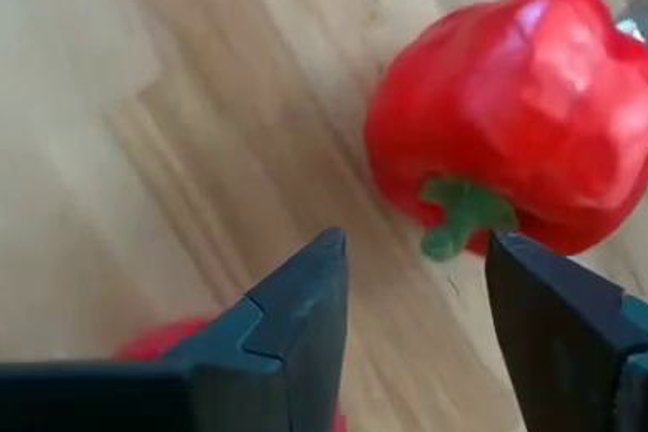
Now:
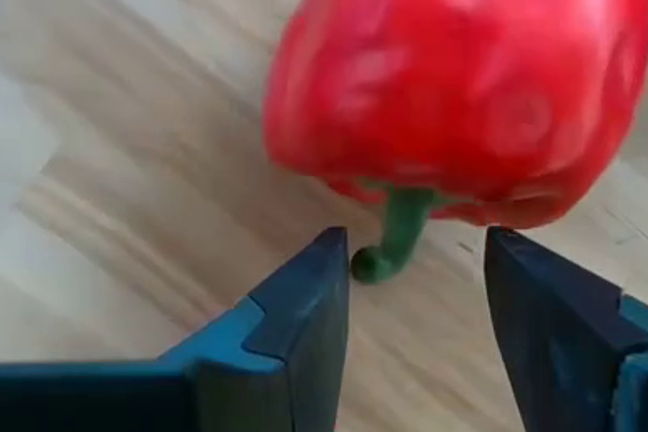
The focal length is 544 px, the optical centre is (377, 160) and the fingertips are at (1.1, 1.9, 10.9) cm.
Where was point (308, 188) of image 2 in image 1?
[347, 184]
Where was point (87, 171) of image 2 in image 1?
[172, 108]
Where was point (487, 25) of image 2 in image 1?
[584, 97]
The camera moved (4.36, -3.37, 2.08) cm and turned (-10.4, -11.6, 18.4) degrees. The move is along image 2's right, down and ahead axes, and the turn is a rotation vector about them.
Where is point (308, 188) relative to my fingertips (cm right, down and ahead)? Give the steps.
Same point in image 1: (347, 184)
Lens distortion: small
With the camera's turn undone = (347, 184) rotated by (10.4, 11.6, -18.4) degrees = (450, 76)
Disparity in x = 450 − 308 = 142 px
Pixels from centre = 450 − 377 = 73 px
Depth = (focal length × move right − pixels from centre × move ahead) ÷ disparity = (544 × 4.36 − 73 × 2.08) ÷ 142 = (2371.84 − 151.84) ÷ 142 = 2220 ÷ 142 = 15.6 cm
Right of the camera = (x − centre x) × depth ÷ focal length = (308 − 377) × 15.6 ÷ 544 = -2.0 cm
Down from the camera = (y − centre y) × depth ÷ focal length = (188 − 160) × 15.6 ÷ 544 = 0.8 cm
From the fingertips = (right, down, depth) − fingertips = (-2.0, 0.8, 15.6) − (1.1, 1.9, 10.9) = (-3.1, -1.1, 4.7) cm
Would closing now pinch that exact spot? no
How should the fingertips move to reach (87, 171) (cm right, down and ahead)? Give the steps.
Same point in image 1: (172, 108)
Lens distortion: small
With the camera's turn undone = (172, 108) rotated by (10.4, 11.6, -18.4) degrees = (265, 62)
Disparity in x = 265 − 87 = 178 px
Pixels from centre = 265 − 377 = -112 px
Depth = (focal length × move right − pixels from centre × move ahead) ÷ disparity = (544 × 4.36 − (-112) × 2.08) ÷ 178 = (2371.84 − (-232.96)) ÷ 178 = 2604.8 ÷ 178 = 14.6 cm
Right of the camera = (x − centre x) × depth ÷ focal length = (87 − 377) × 14.6 ÷ 544 = -7.8 cm
Down from the camera = (y − centre y) × depth ÷ focal length = (171 − 160) × 14.6 ÷ 544 = 0.3 cm
From the fingertips = (right, down, depth) − fingertips = (-7.8, 0.3, 14.6) − (1.1, 1.9, 10.9) = (-8.9, -1.6, 3.7) cm
Would closing now pinch that exact spot? no
